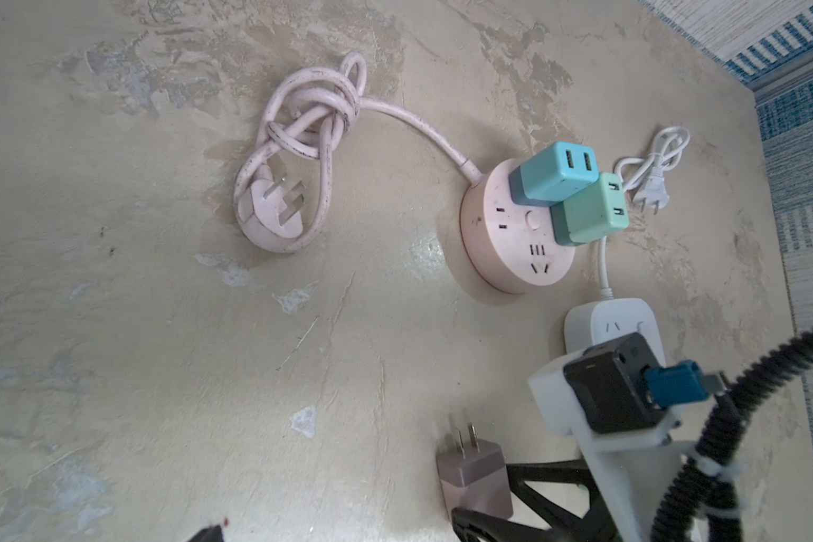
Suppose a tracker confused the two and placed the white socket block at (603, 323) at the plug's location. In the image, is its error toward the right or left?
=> Left
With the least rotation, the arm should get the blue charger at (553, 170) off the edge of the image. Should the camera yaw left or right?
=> Left
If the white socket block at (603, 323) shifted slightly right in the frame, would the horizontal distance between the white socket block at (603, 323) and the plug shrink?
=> No
